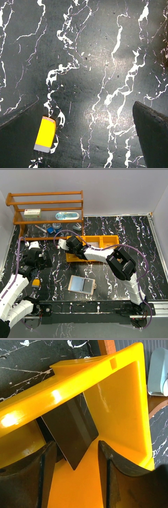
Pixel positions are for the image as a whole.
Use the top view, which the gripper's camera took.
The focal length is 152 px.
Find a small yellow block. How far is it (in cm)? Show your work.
Location: (45, 135)
Edge pixels: (41, 151), (51, 118)
Span in the image = √((51 − 41)² + (151 − 118)²) = 34 px
Real span ≈ 5.5 cm
Distance = focal length × real span / span in the image = 152 × 5.5 / 34 = 24.6 cm
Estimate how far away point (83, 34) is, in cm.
25.7
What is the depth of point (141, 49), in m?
0.265
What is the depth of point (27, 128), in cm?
11.2
